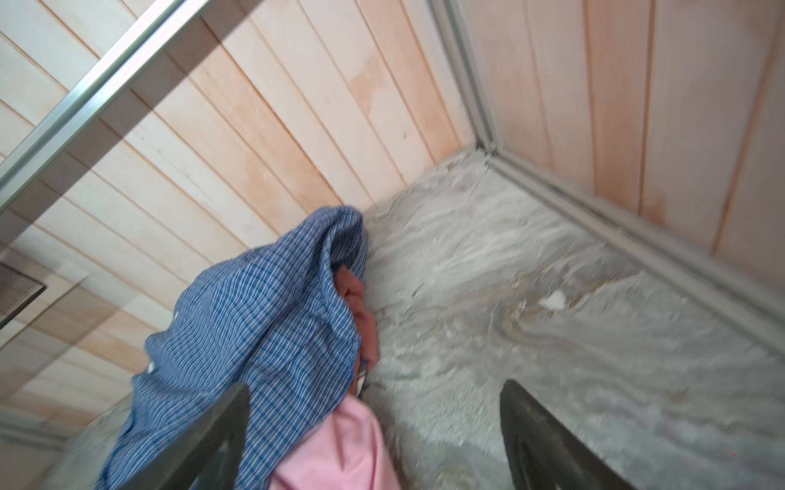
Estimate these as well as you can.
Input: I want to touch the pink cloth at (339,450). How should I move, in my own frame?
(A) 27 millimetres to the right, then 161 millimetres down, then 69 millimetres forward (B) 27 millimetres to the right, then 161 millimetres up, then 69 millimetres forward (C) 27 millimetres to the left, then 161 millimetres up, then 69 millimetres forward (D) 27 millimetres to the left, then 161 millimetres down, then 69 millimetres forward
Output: D
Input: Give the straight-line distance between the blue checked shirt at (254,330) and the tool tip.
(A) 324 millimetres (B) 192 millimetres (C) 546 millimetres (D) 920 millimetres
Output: B
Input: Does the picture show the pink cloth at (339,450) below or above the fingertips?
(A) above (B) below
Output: B
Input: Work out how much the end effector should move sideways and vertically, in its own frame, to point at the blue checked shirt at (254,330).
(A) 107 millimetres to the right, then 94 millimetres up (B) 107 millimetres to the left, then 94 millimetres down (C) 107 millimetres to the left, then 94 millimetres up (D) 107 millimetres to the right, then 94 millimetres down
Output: B
